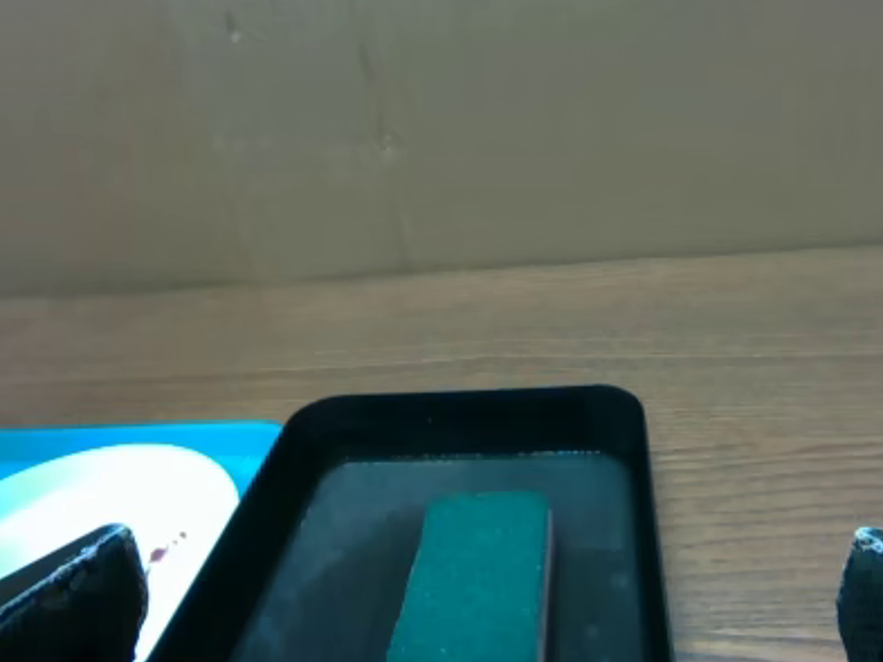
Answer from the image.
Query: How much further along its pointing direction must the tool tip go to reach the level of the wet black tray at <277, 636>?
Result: Approximately 15.2 centimetres.
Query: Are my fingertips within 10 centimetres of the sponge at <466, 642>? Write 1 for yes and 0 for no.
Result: 0
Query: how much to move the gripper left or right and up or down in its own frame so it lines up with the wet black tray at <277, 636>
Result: The sideways and vertical offset from the gripper's axis to the wet black tray at <277, 636> is 9.2 centimetres to the left and 19.1 centimetres down.
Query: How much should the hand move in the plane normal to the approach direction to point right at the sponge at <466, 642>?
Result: The alignment correction needed for the sponge at <466, 642> in the end effector's frame is 0.9 centimetres to the left and 15.1 centimetres down.
